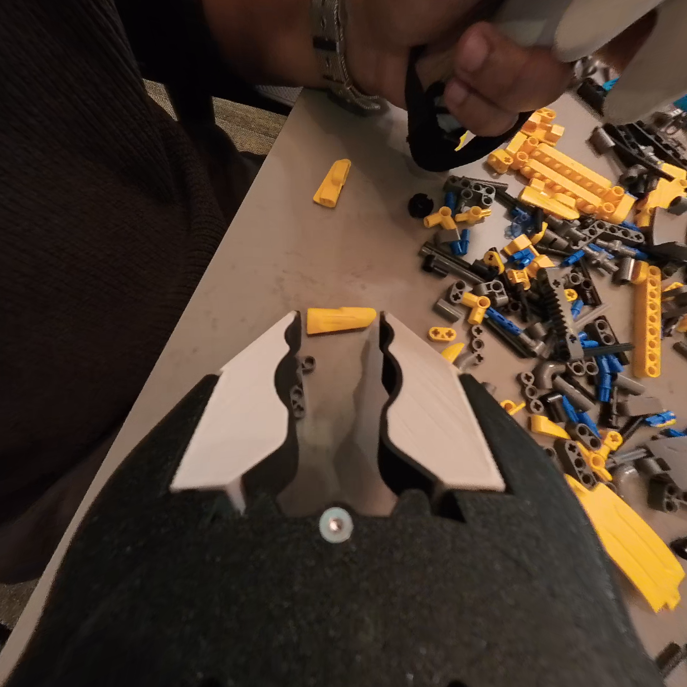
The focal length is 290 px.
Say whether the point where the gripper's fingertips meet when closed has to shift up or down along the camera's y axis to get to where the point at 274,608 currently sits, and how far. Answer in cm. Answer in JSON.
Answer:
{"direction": "down", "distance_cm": 5.4}

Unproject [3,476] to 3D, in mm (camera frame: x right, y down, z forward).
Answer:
(-214, 84, 181)

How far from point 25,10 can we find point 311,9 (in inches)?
5.28

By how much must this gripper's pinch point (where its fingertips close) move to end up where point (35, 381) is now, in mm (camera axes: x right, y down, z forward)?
(-175, 36, 11)

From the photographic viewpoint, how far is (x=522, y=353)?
16.5 centimetres

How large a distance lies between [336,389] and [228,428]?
3.43 inches

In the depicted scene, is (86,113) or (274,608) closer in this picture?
(274,608)

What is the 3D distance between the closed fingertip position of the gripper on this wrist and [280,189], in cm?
9.9

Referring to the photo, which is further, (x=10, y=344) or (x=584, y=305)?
(x=584, y=305)

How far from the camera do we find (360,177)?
0.191 metres

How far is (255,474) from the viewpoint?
2.57 inches

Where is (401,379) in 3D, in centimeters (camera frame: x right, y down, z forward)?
(1.9, 1.1, 9.3)

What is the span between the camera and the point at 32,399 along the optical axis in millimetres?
166

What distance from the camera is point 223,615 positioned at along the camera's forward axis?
0.042m

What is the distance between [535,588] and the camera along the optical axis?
0.045m

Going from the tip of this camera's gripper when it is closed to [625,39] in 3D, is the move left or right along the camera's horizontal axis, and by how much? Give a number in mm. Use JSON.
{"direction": "right", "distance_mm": 98}

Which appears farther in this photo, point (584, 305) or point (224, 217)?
point (224, 217)

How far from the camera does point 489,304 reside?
17.1 cm

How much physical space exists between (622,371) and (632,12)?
159 millimetres

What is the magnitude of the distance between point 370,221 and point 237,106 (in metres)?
1.212

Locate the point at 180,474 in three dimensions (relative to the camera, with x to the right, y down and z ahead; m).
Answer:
(-0.037, 0.029, 0.064)

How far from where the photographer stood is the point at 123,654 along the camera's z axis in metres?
0.039

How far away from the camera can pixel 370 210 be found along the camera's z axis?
0.186m

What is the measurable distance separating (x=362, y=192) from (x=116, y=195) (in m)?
0.155

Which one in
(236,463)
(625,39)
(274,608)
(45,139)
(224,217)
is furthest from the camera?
(224,217)

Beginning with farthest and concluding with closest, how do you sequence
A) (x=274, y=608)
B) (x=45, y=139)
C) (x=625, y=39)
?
(x=45, y=139) → (x=625, y=39) → (x=274, y=608)

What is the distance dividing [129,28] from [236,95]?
0.087m
